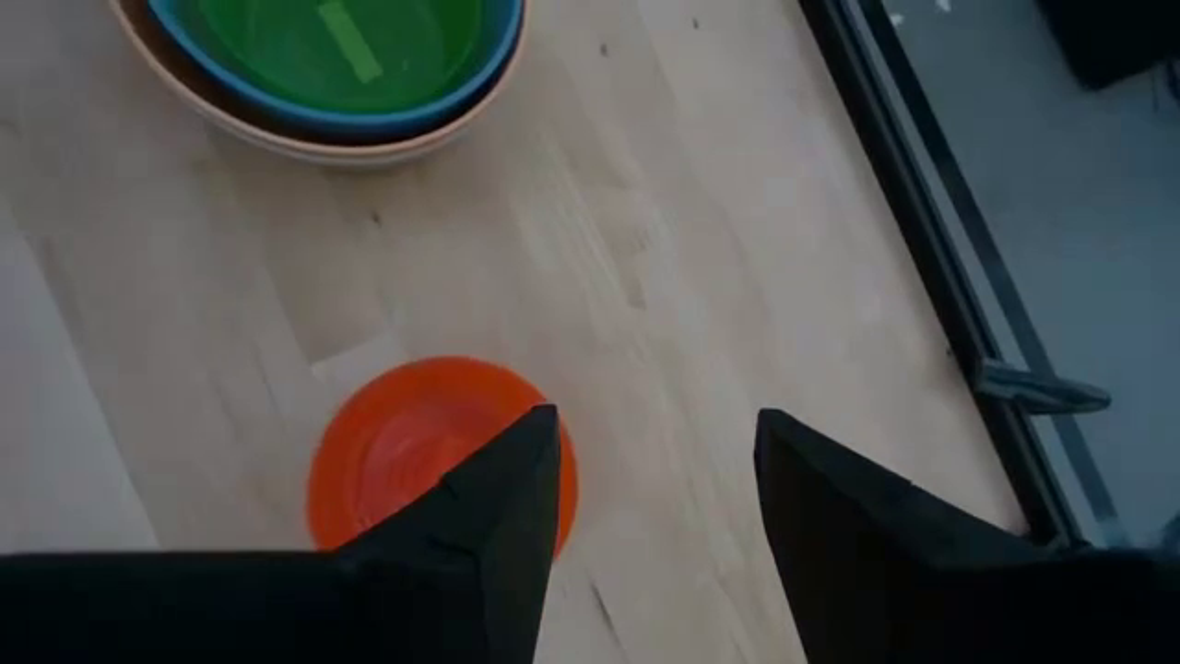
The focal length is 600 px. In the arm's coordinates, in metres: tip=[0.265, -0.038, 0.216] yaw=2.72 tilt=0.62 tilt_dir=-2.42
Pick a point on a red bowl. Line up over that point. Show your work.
Red bowl: pixel (410, 467)
Where the gripper would land: (494, 449)
Gap right in the image ≈ -0.044 m
Gap up in the image ≈ -0.010 m
Image right, in the arm's axes = (cos(yaw), sin(yaw)) = (cos(2.72), sin(2.72)) = (-0.912, 0.409)
Image up, in the arm's axes = (-sin(yaw), cos(yaw)) = (-0.409, -0.912)
Move = gap right * image right + gap up * image up = -0.044 * (-0.912, 0.409) + (-0.010) * (-0.409, -0.912) = (0.044, -0.009) m
Target = tip + move = (0.265, -0.038) + (0.044, -0.009) = (0.309, -0.047) m
Length of the move = sqrt(0.044^2 + (-0.009)^2) = 0.045 m
Already lined up (within 0.02 m)? 0.045 >= 0.02, so no
